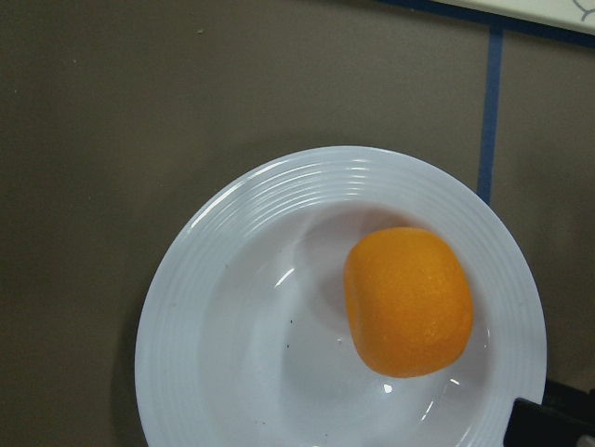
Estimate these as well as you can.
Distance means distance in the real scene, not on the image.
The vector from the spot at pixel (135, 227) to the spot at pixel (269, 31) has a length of 15 cm.
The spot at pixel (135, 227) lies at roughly 25 cm from the camera.
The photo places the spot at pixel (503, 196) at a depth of 29 cm.
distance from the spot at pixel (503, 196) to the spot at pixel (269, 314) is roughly 17 cm
